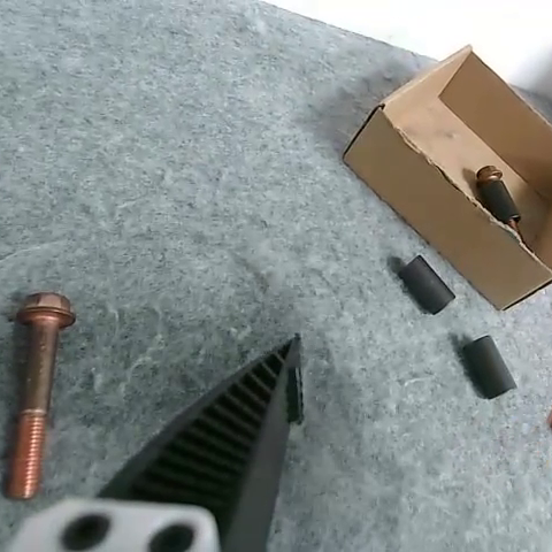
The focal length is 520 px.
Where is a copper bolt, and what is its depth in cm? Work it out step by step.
Position in the image: (47, 313)
Edge pixels: (35, 491), (47, 294)
Size in the image = √((47 - 35)² + (491 - 294)²) = 197 px
Physical size ≈ 7.1 cm
Depth = focal length × physical size / size in the image = 520 × 7.1 / 197 = 18.7 cm
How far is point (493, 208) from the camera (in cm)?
38.2
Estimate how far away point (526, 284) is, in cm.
32.0
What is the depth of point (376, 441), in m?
0.252
